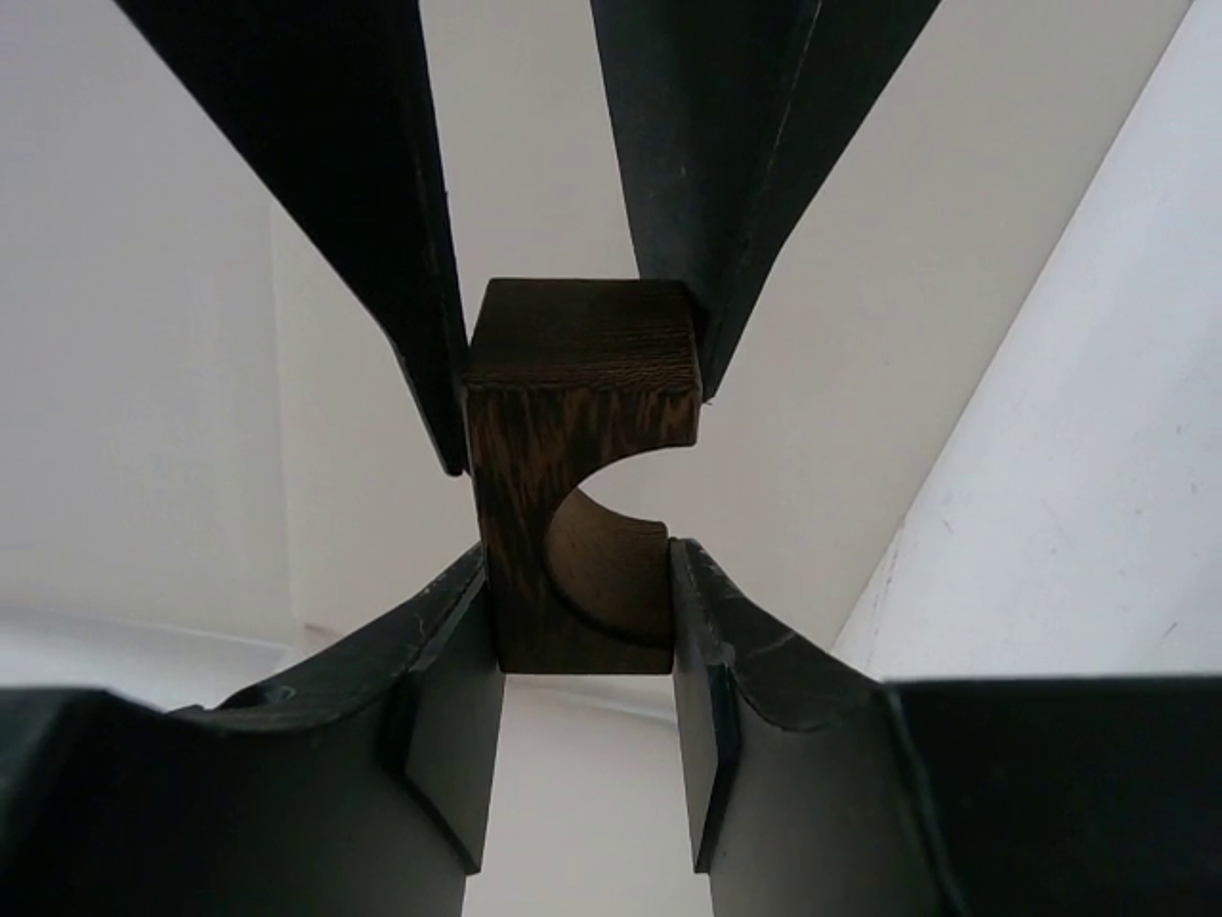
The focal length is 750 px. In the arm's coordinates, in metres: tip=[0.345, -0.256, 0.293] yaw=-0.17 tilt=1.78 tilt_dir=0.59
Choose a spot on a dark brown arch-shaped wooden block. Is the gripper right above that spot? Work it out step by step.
Dark brown arch-shaped wooden block: pixel (583, 377)
Spot straight below the gripper: right of the picture
Offset right in the picture ≈ 0.030 m (measured in the arm's xy plane; from this camera angle, the point appears left of the landing spot)
Offset up in the picture ≈ -0.056 m
Picture right, in the arm's axes = (cos(yaw), sin(yaw)) = (cos(-0.17), sin(-0.17)) = (0.986, -0.169)
Picture up, in the arm's axes = (-sin(yaw), cos(yaw)) = (0.169, 0.986)
Move = offset right × picture right + offset up × picture up = 0.030 × (0.986, -0.169) + (-0.056) × (0.169, 0.986) = (0.020, -0.060) m
Target = tip + move = (0.345, -0.256) + (0.020, -0.060) = (0.365, -0.316) m
Distance to move = √(0.020² + (-0.060)²) = 0.063 m
Lined up (within 0.02 m)? 0.063 ≥ 0.02, so no
